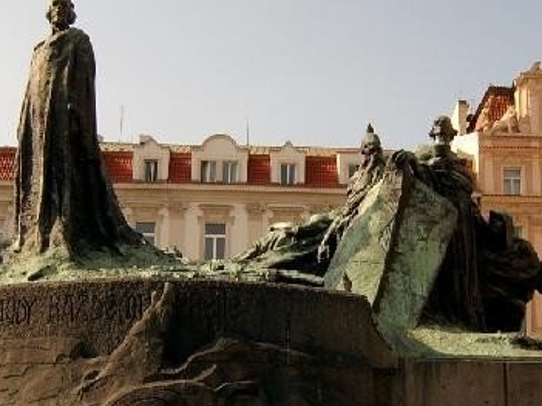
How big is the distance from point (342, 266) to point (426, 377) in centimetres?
195

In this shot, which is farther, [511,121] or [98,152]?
[511,121]

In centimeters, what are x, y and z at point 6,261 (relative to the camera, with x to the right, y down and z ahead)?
(-257, 57, 1056)

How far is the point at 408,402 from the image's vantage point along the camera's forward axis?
8841 millimetres

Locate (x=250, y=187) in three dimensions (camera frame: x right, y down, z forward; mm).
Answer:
(-727, -555, 39417)

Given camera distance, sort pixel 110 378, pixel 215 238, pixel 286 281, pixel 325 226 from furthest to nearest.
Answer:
1. pixel 215 238
2. pixel 325 226
3. pixel 286 281
4. pixel 110 378

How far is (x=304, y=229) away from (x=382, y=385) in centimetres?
323

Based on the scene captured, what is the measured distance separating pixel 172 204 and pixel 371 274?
29.4m

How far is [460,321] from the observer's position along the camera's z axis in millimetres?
10773

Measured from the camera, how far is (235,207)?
39.4m

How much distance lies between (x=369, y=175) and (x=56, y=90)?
3.33 meters

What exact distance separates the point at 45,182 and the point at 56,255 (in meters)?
0.87

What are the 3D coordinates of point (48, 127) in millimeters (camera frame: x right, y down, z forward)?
(-2185, -742, 10732)

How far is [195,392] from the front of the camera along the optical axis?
8.20 metres

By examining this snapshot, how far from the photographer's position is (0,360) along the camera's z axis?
348 inches

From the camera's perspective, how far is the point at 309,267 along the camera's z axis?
1145 centimetres

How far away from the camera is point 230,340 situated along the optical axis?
8.49 m

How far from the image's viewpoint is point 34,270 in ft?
32.3

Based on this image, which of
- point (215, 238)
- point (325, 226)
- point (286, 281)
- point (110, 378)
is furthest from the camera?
point (215, 238)

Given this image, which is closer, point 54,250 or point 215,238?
point 54,250

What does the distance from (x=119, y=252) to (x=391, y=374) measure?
3.17 m

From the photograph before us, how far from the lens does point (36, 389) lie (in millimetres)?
8570
